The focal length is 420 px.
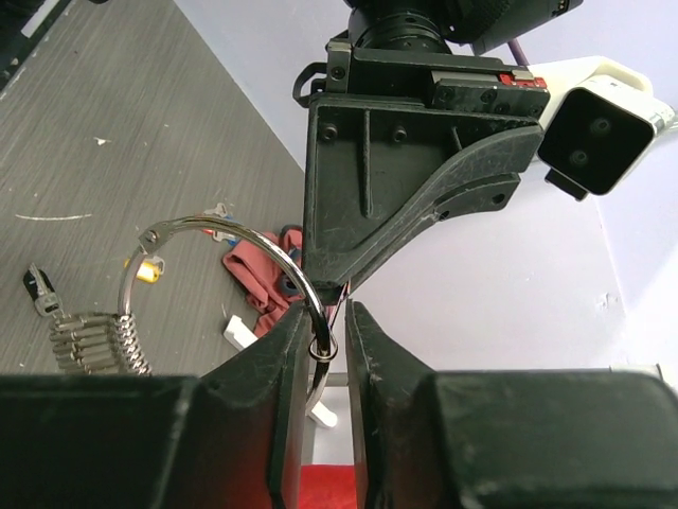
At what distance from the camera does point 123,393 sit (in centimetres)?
3.4

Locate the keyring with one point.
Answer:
[211,218]

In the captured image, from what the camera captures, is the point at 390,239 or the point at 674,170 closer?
the point at 390,239

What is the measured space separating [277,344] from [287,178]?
0.837 m

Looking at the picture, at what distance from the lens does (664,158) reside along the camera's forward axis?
2.739ft

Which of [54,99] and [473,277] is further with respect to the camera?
[473,277]

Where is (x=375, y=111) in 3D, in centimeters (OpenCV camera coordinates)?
(1.7, -6.0, 16.9)

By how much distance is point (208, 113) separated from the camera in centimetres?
69.7

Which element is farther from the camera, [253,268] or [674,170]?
[674,170]

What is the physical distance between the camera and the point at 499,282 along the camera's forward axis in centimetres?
85.5

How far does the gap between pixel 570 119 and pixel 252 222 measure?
2.052 feet

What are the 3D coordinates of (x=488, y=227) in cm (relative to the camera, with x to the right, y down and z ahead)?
(34.8, -7.1, 92.8)

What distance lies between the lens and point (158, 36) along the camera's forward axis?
62.1 cm

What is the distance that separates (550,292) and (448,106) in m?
0.742

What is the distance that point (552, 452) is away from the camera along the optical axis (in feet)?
0.101

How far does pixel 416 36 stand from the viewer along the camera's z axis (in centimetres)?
20.5

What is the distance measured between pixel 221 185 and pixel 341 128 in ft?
1.850

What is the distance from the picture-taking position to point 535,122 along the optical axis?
0.176 meters
